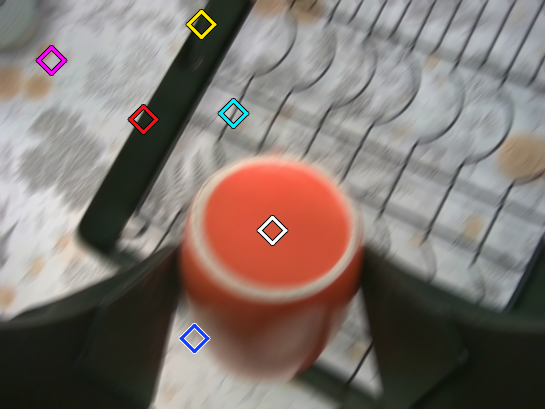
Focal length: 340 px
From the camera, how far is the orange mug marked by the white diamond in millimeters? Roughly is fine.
It's 111 mm away.
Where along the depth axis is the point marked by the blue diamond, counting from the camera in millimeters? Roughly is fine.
280 mm from the camera.
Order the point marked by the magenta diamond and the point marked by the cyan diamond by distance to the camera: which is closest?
The point marked by the cyan diamond is nearer the lens.
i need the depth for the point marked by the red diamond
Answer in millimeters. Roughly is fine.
234 mm.
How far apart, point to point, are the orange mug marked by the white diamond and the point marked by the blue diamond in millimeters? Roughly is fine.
Roughly 208 mm.
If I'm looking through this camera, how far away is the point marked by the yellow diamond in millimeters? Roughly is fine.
I'd estimate 237 mm.
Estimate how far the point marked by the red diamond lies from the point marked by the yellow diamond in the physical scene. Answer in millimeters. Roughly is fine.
approx 79 mm
